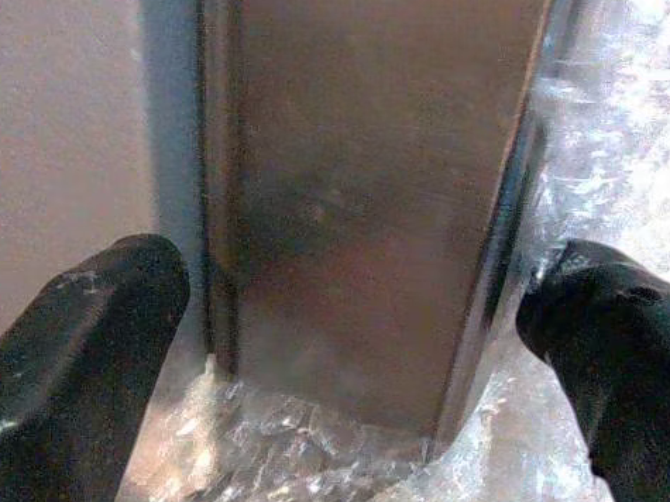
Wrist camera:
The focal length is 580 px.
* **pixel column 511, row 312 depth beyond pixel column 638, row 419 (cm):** 3
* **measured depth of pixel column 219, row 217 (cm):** 10
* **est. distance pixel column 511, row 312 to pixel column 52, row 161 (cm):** 9
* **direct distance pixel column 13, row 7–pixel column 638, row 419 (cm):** 12
